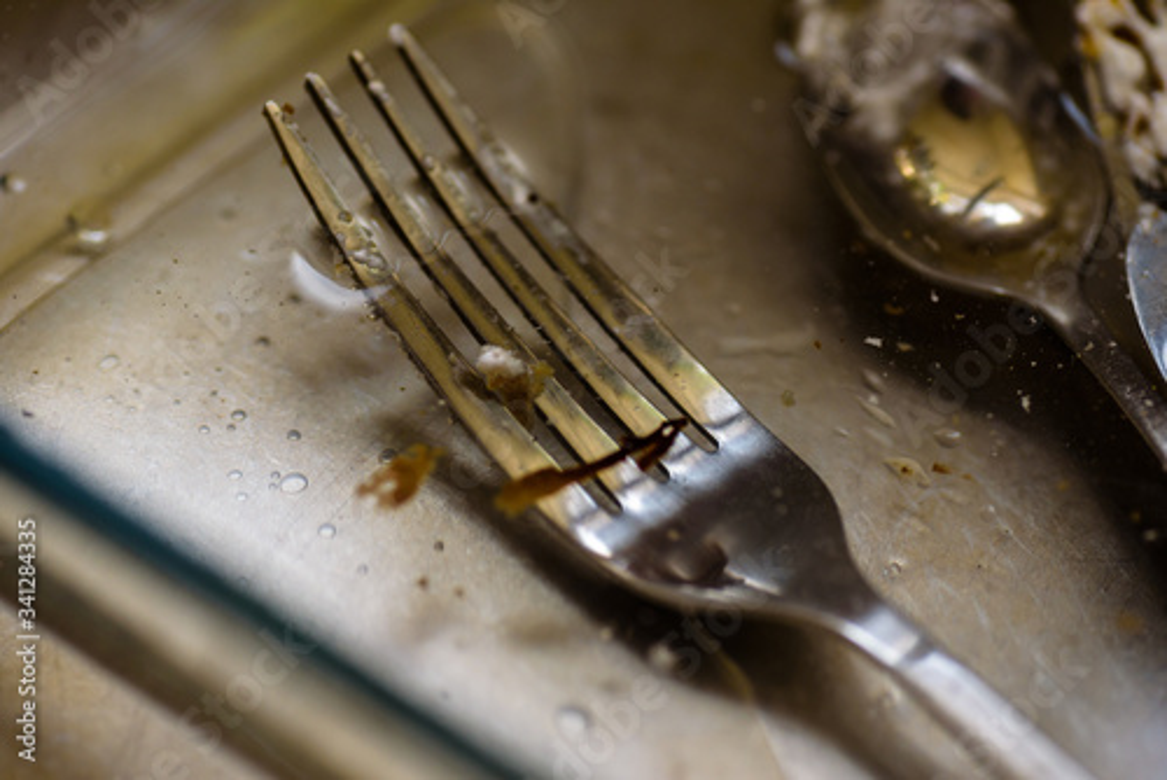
The physical width of the fork tine at (572, 253) comes out to 0.003 m.
As the crow flies, the fork tine at (572, 253) to the crumb at (587, 470) is 0.026 m.
The estimate for the length of the fork tine at (572, 253) is 0.048 m.
The longest visible dimension of the crumb at (587, 470) is 0.018 m.
